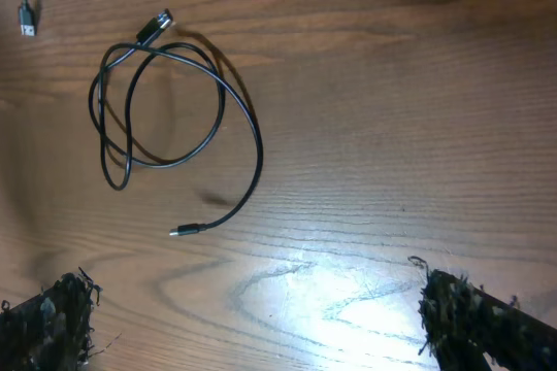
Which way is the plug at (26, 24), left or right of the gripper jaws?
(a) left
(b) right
a
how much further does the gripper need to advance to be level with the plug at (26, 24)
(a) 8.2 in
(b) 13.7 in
b
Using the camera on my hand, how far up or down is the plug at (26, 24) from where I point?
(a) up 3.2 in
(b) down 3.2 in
a
